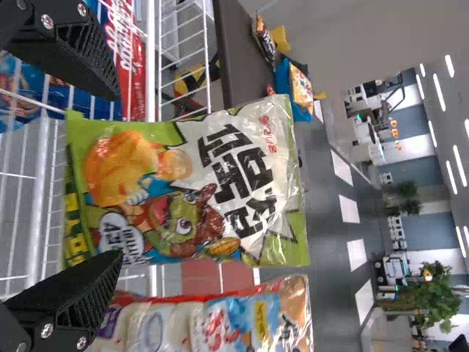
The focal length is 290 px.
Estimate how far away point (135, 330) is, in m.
0.215
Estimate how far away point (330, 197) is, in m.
5.057
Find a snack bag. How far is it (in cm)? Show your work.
Location: (202, 186)
Edge pixels: (67, 180), (298, 180)
Size in pixels = 298 − 67 = 231 px
Physical size ≈ 20.7 cm
Depth = focal length × physical size / size in pixels = 290 × 20.7 / 231 = 26.0 cm
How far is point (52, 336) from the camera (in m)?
0.097
